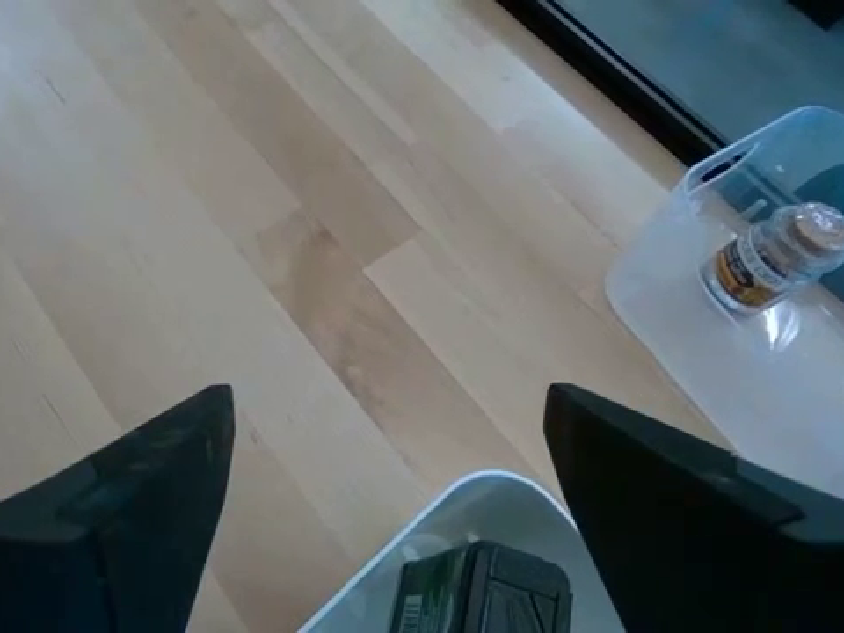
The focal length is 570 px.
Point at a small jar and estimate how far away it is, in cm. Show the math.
Location: (793, 247)
Opposite edges: (758, 223), (797, 288)
Apparent size = √((797 − 758)² + (288 − 223)²) = 76 px
Real size ≈ 3.9 cm
Depth = focal length × real size ÷ apparent size = 570 × 3.9 ÷ 76 = 29.2 cm
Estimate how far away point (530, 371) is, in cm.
29.1
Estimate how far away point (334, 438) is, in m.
0.26
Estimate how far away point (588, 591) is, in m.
0.18
